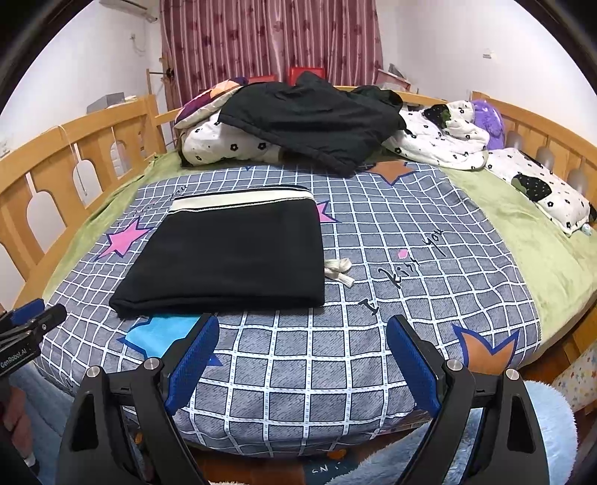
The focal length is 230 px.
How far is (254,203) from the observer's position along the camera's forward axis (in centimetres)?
40.8

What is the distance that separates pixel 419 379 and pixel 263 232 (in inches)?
12.24

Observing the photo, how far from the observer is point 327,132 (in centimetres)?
58.4

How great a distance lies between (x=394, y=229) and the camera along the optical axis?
16.51 inches

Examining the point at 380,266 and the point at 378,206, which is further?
the point at 378,206

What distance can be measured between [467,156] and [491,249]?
0.684 metres

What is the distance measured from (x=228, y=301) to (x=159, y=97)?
2.721 m

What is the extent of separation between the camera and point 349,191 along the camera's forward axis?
0.537 meters

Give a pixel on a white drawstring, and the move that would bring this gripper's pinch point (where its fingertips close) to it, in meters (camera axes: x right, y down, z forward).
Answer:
[338,271], offset (0.051, -0.011, 0.204)

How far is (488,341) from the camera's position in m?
0.211

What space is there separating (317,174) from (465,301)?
1.641 ft

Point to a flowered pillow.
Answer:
(536, 187)

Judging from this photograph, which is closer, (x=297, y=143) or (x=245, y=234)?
(x=245, y=234)

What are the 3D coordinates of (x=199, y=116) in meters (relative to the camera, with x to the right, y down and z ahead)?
(-0.391, -0.522, 0.692)

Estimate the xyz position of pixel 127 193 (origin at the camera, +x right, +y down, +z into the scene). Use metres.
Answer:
(-0.687, -0.241, 0.689)

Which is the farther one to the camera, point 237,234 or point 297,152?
point 297,152

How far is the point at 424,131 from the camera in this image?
0.855 metres

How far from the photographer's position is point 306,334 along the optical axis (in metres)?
0.262

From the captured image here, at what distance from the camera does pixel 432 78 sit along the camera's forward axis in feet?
4.445
